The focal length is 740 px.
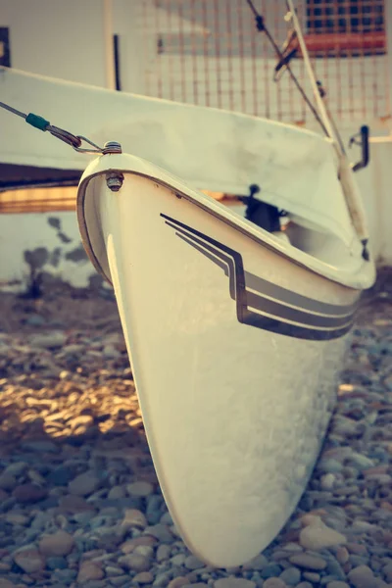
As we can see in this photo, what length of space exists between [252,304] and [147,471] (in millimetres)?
1350

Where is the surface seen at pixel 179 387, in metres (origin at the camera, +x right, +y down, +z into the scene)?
(-0.05, 0.29, 2.25)

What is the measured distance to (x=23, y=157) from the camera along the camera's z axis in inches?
109

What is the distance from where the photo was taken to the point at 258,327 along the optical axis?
2.42 meters

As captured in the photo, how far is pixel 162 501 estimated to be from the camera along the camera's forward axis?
3.08 metres

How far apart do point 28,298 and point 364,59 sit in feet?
13.2

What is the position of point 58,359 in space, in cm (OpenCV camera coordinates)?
(-103, 49, 554)

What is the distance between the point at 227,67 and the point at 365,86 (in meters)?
1.36

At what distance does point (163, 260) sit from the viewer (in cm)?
217

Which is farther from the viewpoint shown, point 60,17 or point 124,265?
point 60,17

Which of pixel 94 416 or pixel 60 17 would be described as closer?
pixel 94 416

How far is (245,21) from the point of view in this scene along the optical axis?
7379mm

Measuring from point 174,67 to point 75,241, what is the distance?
6.43ft

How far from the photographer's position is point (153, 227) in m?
2.13

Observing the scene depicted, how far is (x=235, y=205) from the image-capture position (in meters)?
6.87

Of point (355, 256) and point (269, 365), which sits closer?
point (269, 365)

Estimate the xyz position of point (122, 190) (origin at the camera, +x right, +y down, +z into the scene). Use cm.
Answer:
(-20, -29, 206)

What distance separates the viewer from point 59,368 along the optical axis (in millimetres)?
5289

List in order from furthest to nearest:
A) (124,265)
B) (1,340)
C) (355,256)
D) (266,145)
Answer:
1. (1,340)
2. (355,256)
3. (266,145)
4. (124,265)

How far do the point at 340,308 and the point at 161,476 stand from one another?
4.08ft

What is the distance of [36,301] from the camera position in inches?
277

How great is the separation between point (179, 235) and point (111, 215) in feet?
0.71

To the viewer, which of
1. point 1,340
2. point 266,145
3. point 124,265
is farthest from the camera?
point 1,340
